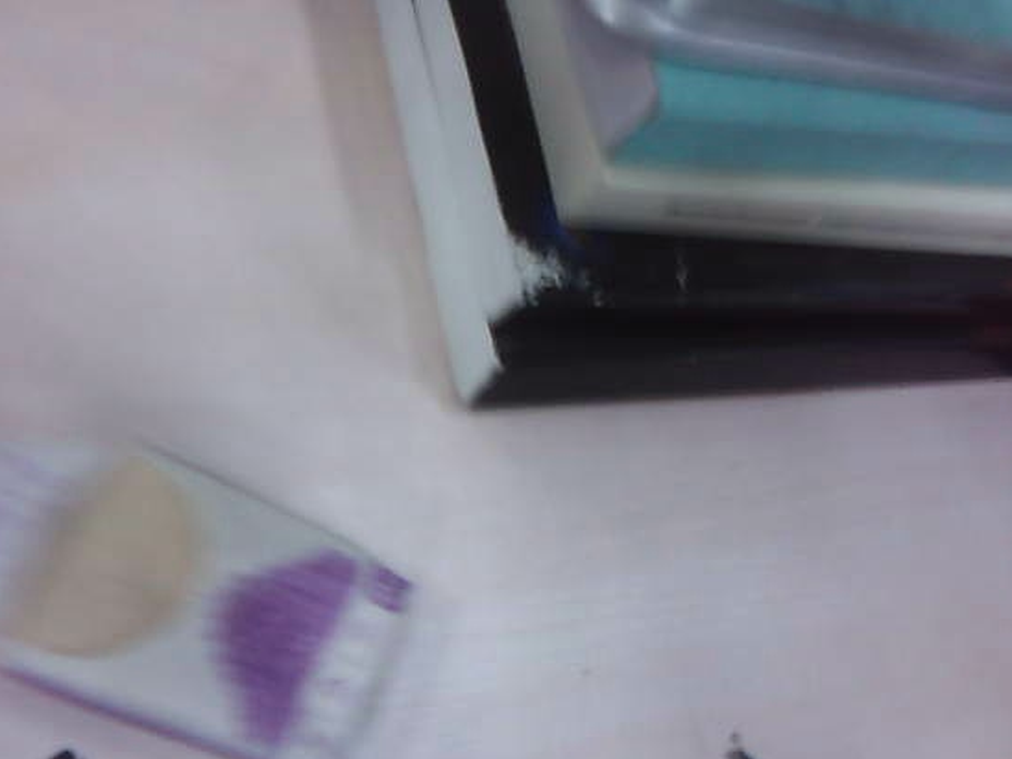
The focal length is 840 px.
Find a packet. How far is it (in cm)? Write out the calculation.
Location: (174, 617)
Opposite edges: (107, 711), (205, 474)
Size in the image = √((205 - 107)² + (711 - 474)²) = 256 px
Physical size ≈ 5.5 cm
Depth = focal length · physical size / size in the image = 840 · 5.5 / 256 = 18.0 cm
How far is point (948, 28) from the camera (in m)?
0.262
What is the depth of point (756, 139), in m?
0.224
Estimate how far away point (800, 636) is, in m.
0.283
